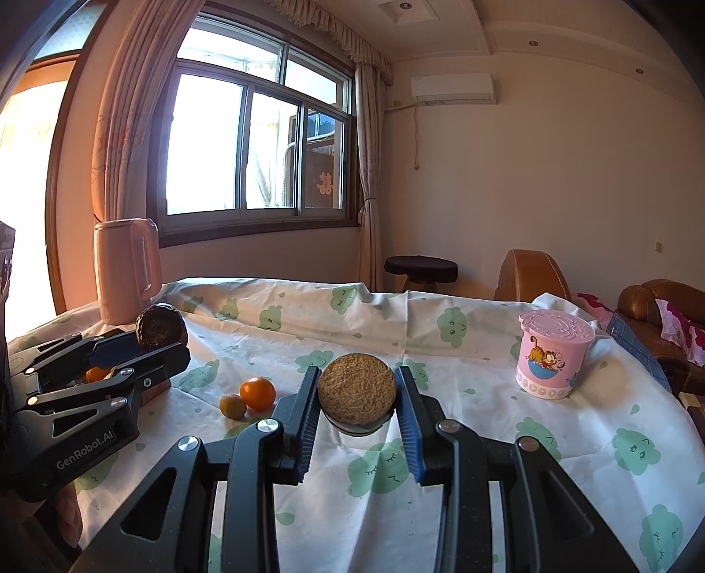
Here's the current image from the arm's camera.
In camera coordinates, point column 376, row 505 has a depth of 0.148 meters.
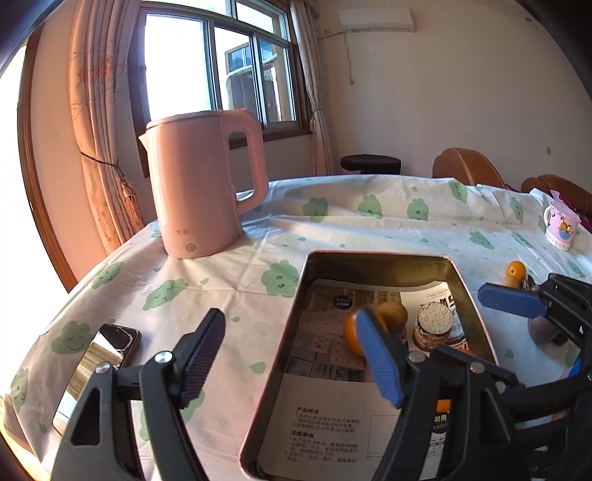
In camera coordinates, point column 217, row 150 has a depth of 0.288 meters.
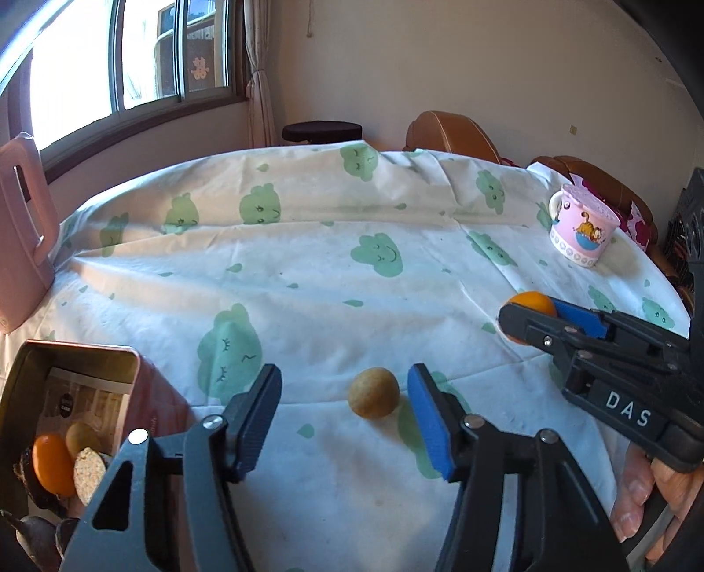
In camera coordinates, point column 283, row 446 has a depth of 0.116 meters.
